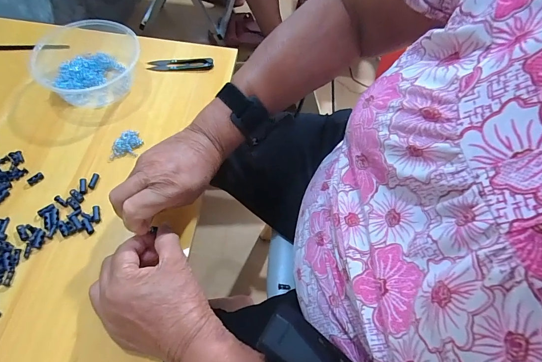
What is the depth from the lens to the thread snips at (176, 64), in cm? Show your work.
Opposite edges: (147, 67), (213, 64)
Actual size across the line of sight ≈ 10.3 cm
Size in the image = √((213 - 147)² + (67 - 64)²) = 66 px
Focal length ≈ 310 px
Distance = focal length · actual size / size in the image = 310 · 10.3 / 66 = 48.4 cm
